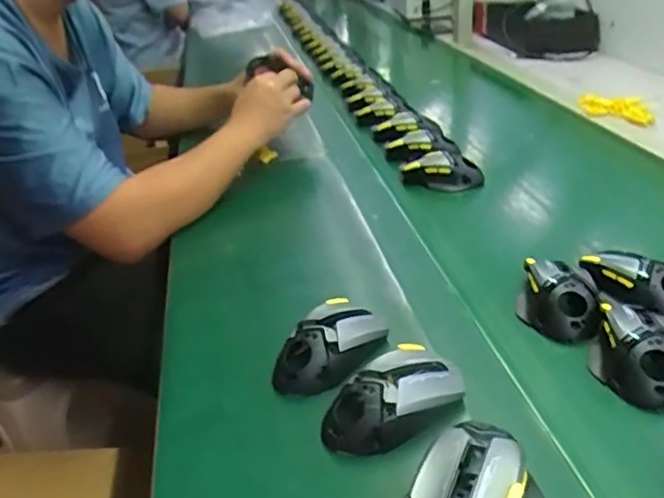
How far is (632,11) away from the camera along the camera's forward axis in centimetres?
134.8

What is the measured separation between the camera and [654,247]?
46.21 inches

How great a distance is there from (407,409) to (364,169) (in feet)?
1.597

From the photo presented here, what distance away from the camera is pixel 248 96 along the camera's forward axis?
2.784ft

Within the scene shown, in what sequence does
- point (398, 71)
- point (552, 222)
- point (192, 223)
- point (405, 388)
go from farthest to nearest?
point (398, 71) → point (552, 222) → point (192, 223) → point (405, 388)

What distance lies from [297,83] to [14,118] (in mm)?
408

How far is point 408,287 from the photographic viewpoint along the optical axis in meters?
0.658

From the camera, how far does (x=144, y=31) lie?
1869 millimetres

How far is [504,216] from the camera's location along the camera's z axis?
1.664m

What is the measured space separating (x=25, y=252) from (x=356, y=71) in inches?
28.52

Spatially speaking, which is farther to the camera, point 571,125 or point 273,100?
point 571,125

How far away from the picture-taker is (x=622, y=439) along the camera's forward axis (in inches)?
18.85

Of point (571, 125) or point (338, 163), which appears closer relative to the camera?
point (338, 163)

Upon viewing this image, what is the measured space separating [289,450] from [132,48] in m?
1.648

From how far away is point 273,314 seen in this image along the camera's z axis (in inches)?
24.90

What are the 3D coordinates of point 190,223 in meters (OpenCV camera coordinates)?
(-0.189, -0.033, 0.803)

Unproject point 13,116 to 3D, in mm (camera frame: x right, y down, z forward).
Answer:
(-348, -144, 660)

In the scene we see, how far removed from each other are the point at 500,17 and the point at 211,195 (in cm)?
92.3

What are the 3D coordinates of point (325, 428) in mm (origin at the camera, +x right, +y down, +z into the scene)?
(-5, 141, 472)

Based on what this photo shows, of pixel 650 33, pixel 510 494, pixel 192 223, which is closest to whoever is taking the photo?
pixel 510 494

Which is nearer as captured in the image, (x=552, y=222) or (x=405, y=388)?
(x=405, y=388)

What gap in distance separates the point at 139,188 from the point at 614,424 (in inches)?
22.33

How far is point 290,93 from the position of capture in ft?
2.886
